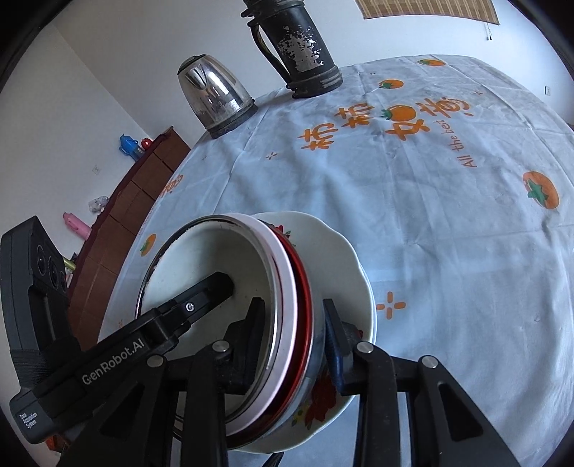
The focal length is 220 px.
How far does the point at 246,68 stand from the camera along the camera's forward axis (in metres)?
1.335

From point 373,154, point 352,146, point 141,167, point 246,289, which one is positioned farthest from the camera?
point 141,167

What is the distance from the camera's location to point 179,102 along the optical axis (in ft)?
5.501

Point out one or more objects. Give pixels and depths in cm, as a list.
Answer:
- brown cabinet (118, 216): 148.9 cm

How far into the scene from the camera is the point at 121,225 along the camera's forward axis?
1512mm

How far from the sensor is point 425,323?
12.1cm

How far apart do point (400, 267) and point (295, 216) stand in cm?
8.9

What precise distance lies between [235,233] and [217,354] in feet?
0.225

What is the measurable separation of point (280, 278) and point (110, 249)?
2.002 metres

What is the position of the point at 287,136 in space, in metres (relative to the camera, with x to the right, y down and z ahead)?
(-0.003, -0.184, 0.335)

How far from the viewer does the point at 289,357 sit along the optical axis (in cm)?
7.3

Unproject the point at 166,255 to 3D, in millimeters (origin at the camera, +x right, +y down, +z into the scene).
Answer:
(-84, 6, 135)

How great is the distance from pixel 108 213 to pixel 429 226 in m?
2.098

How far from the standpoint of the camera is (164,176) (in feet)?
6.349

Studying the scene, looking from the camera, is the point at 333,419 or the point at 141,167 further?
the point at 141,167

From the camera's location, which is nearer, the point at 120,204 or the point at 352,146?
the point at 352,146

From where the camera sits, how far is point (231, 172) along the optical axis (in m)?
0.353

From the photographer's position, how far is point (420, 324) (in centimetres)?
12.2
